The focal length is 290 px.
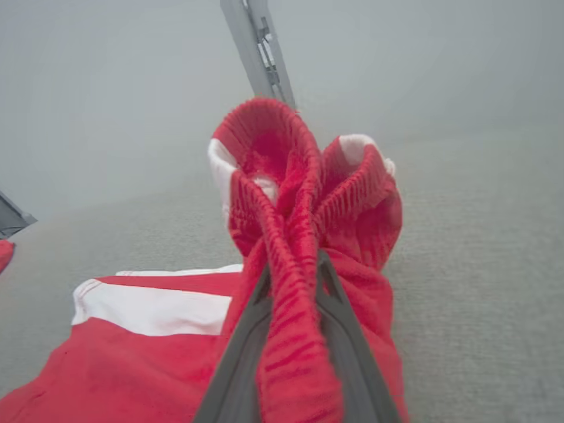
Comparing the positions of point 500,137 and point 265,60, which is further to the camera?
point 265,60

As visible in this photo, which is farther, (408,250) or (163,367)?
(408,250)

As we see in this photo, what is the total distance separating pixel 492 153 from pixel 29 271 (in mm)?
526

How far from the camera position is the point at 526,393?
10.9 cm

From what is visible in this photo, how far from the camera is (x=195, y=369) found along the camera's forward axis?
151mm

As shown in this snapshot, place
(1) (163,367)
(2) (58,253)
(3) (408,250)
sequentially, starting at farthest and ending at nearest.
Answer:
(2) (58,253)
(3) (408,250)
(1) (163,367)

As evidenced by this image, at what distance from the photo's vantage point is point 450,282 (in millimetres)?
160

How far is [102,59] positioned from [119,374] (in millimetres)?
669

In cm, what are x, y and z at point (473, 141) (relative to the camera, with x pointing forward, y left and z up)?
(28.9, -19.3, 7.1)

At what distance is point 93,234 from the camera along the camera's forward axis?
1.239 feet

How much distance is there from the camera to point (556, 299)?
0.14m

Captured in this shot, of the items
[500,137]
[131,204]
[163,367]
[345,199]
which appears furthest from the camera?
[131,204]

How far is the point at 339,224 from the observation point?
11.3cm

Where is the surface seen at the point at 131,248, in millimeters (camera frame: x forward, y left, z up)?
(310, 160, -40)

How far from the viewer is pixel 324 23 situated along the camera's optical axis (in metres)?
0.50

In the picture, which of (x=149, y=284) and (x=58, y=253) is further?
(x=58, y=253)

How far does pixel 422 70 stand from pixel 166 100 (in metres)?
0.51

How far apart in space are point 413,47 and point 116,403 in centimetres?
59.1

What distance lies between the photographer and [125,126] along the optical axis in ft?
2.33

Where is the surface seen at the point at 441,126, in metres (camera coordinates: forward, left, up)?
(0.551, -0.303, 0.162)

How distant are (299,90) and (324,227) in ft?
1.75

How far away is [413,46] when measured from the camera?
0.49m

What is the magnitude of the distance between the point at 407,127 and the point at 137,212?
500 millimetres
